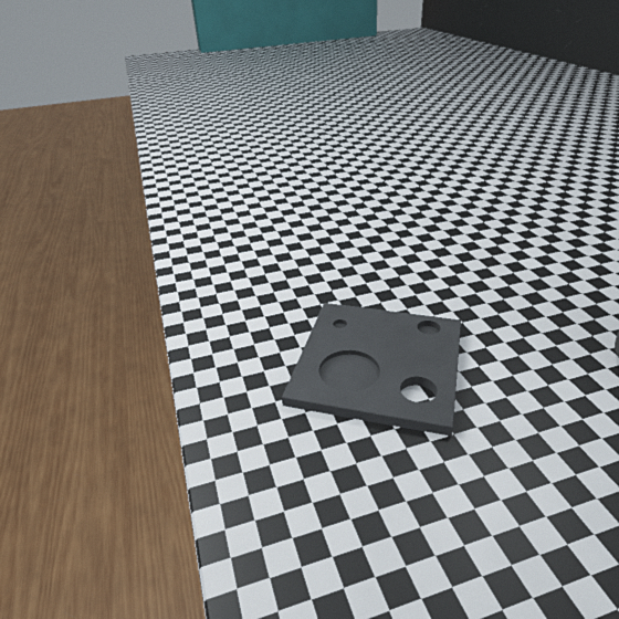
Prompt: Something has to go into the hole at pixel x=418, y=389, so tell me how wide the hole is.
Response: 2.6 centimetres

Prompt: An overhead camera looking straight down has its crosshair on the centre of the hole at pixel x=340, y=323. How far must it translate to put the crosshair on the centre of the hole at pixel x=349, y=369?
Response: 5.7 centimetres

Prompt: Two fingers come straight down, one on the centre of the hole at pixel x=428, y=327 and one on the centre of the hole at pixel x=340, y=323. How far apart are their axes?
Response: 7.2 centimetres

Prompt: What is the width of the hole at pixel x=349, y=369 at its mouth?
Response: 4.5 centimetres

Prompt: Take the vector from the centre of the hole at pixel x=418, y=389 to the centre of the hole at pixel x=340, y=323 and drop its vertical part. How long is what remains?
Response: 9.4 centimetres

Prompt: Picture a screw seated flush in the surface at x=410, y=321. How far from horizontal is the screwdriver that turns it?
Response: 89 deg

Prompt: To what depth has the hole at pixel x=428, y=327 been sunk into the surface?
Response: 0.6 centimetres

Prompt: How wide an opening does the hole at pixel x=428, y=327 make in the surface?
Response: 1.9 centimetres

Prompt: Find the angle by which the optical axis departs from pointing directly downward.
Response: 54 deg

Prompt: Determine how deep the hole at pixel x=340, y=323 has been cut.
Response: 0.4 centimetres

